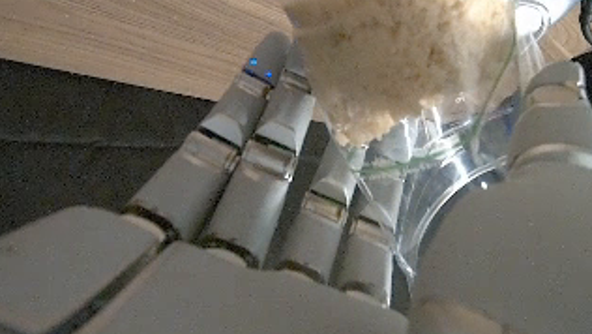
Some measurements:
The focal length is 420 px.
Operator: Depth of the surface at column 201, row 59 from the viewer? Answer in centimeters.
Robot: 54.5 centimeters
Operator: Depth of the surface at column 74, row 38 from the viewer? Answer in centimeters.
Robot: 47.6 centimeters
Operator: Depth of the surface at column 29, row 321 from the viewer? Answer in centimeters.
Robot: 6.1 centimeters
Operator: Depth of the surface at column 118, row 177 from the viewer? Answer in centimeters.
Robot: 50.4 centimeters
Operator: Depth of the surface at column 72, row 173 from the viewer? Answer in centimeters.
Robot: 47.9 centimeters
